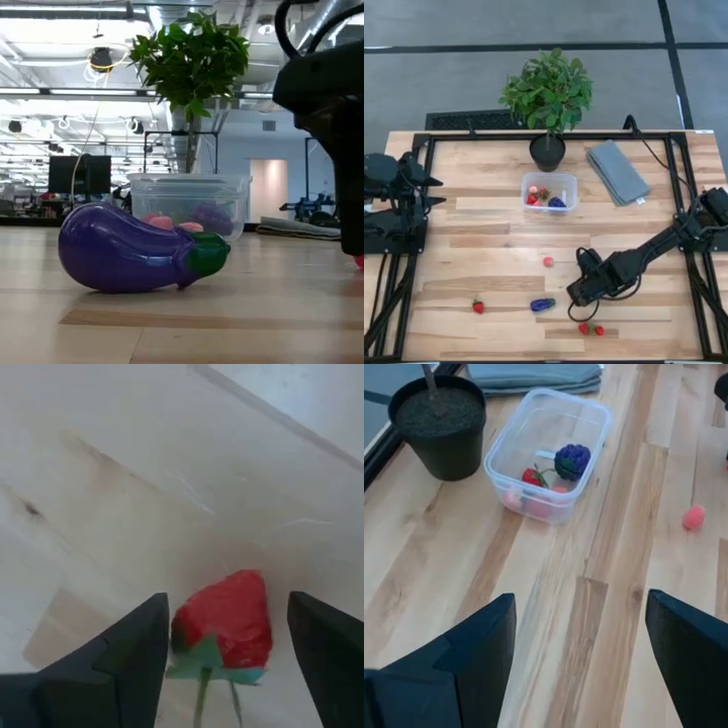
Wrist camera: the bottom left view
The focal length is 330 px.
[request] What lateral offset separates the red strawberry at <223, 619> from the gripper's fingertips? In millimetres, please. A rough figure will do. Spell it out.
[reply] left: four millimetres
